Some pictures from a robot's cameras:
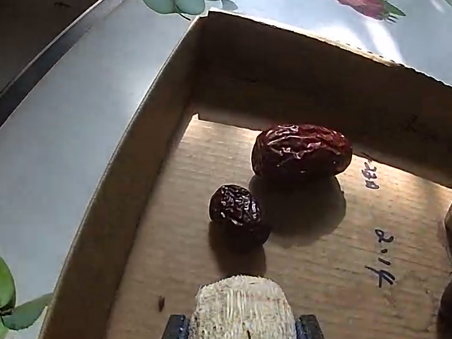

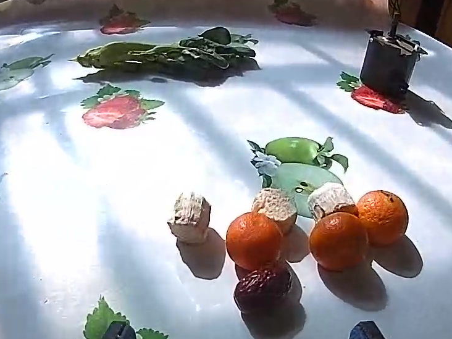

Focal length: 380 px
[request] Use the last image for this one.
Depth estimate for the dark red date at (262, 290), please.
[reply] 18.2 centimetres
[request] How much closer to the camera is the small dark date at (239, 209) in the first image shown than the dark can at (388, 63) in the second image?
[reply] 21.7 centimetres
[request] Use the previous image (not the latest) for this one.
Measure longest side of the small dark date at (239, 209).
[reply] 2.7 centimetres
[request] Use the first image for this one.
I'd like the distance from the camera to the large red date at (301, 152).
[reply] 14.8 centimetres
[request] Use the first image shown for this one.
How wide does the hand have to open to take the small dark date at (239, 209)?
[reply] 1.8 centimetres
